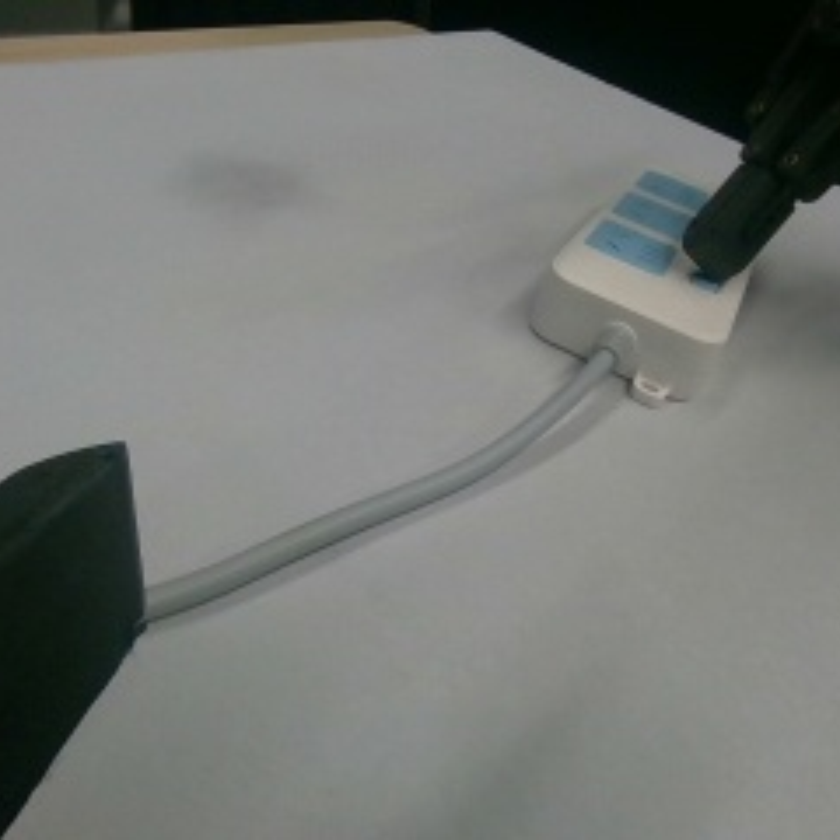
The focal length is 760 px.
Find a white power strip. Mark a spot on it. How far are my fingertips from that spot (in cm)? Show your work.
Where the fingertips would meet: pixel (495, 470), depth ≈ 11.4 cm
White power strip: pixel (624, 278), depth ≈ 29.0 cm
Ahead = object depth - fingertip depth = 29.0 - 11.4 = 17.6 cm
Right of the fingertips ≈ 6.4 cm
Down from the fingertips ≈ -6.2 cm
Distance = sqrt(ahead^2 + right^2 + down^2) = sqrt(17.6^2 + 6.4^2 + (-6.2)^2) = 19.7 cm
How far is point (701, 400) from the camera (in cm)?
29.2
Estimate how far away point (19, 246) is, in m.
0.27
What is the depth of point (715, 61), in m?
0.68
